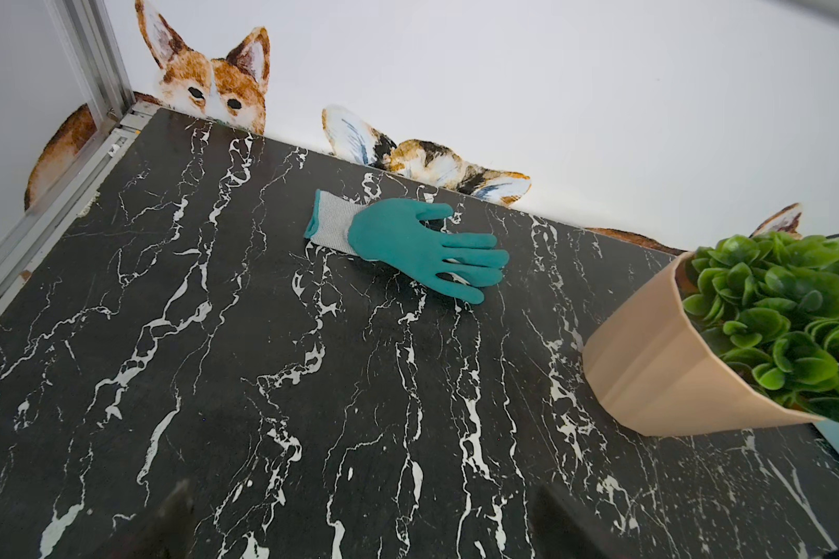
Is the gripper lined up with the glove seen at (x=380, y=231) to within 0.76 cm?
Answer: no
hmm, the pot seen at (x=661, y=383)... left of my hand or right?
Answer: Right, I think.
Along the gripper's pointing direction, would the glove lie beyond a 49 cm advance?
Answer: no
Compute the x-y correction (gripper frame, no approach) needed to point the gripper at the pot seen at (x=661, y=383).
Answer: The gripper should go 23.6 cm right and 9.0 cm down.
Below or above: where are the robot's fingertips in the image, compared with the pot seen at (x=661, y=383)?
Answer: In the image, the robot's fingertips are below the pot seen at (x=661, y=383).
